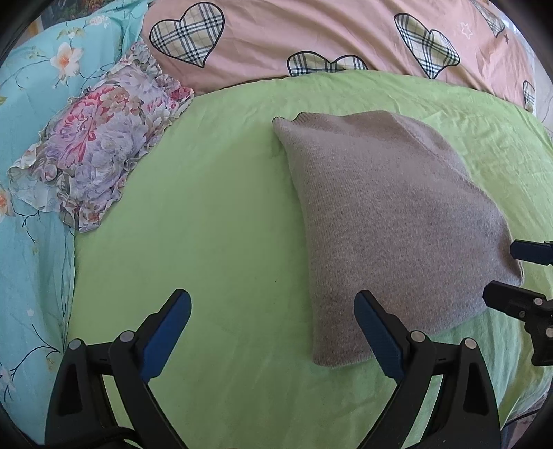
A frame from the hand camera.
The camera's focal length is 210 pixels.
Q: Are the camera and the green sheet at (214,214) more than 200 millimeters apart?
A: Yes.
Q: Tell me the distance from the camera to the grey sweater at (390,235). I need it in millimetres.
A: 145
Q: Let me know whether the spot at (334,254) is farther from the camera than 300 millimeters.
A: No.
